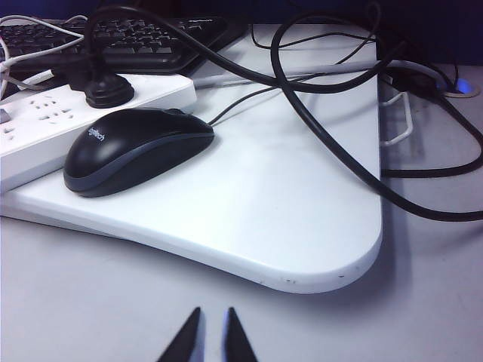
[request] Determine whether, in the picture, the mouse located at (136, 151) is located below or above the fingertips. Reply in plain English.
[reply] In the picture, the mouse located at (136, 151) is above the fingertips.
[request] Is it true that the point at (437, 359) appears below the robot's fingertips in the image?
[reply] Yes.
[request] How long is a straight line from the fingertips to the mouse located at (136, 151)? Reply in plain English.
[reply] The mouse located at (136, 151) is 157 millimeters away.
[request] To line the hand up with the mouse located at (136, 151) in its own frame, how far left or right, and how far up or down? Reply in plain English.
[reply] You'd move 67 millimeters to the left and 21 millimeters down.
